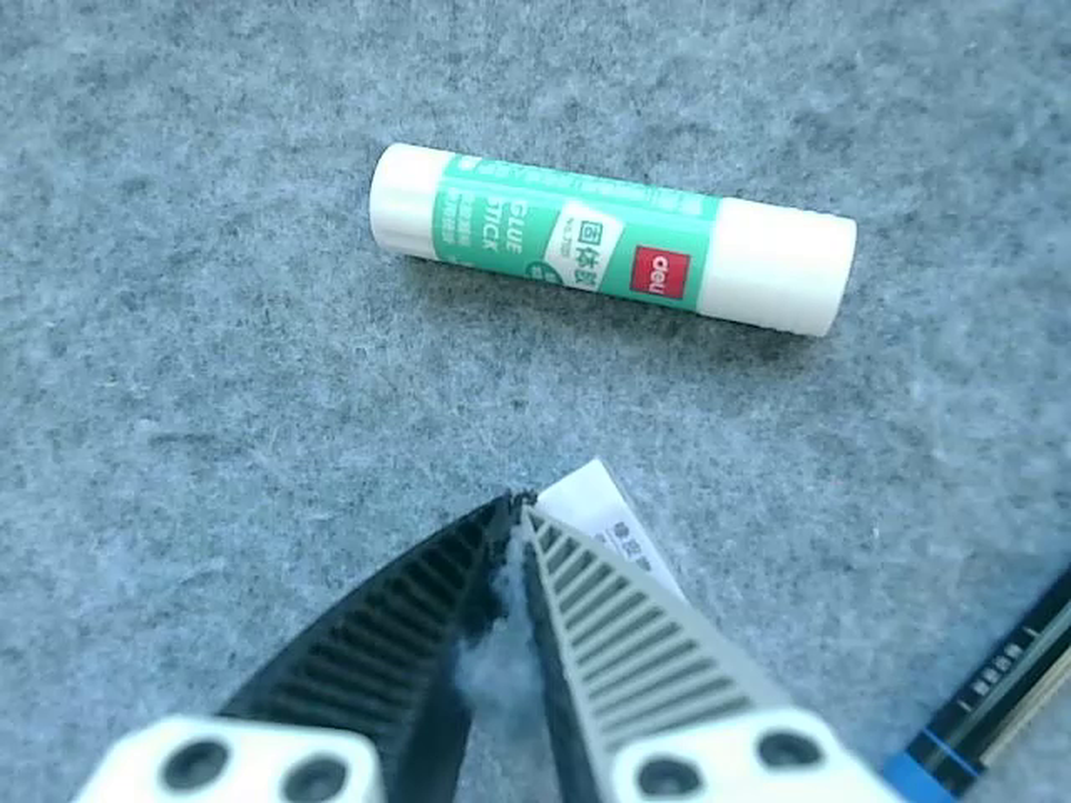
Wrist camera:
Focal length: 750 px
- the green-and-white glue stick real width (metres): 0.019
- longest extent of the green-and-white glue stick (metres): 0.083
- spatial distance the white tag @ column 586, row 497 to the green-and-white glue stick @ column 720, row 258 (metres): 0.049
